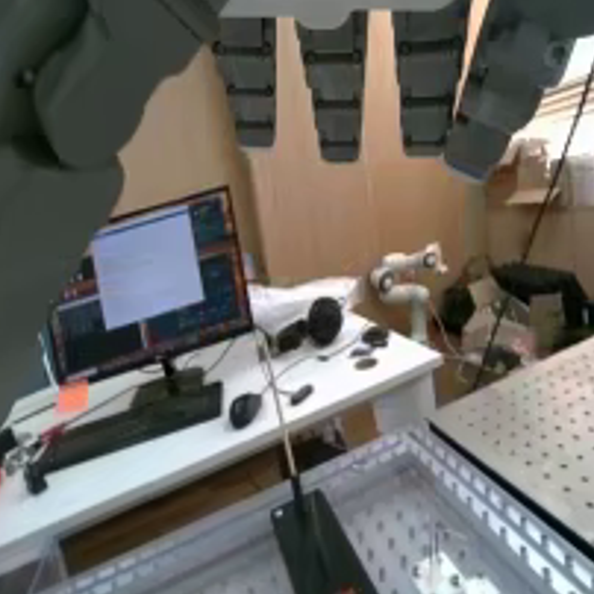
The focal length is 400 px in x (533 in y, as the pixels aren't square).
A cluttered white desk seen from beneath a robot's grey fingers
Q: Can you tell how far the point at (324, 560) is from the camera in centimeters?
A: about 40 cm
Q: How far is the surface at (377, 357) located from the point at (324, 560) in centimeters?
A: about 65 cm
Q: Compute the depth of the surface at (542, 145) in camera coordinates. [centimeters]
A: about 281 cm
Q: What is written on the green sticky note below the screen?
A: The note is orange, not green, and no writing is legible
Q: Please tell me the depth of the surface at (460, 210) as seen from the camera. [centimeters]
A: about 318 cm
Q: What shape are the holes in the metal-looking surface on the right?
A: Small and round
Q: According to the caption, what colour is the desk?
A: White
